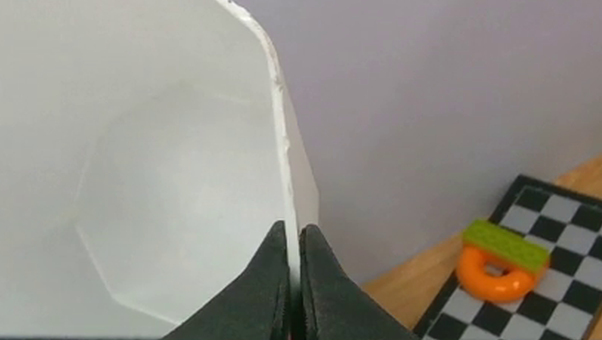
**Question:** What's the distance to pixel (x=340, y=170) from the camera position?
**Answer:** 71.1 centimetres

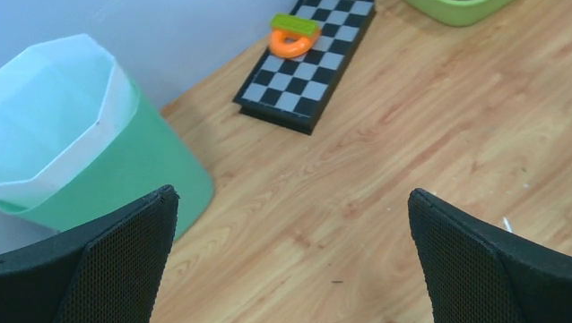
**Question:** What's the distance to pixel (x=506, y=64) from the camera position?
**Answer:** 64.3 centimetres

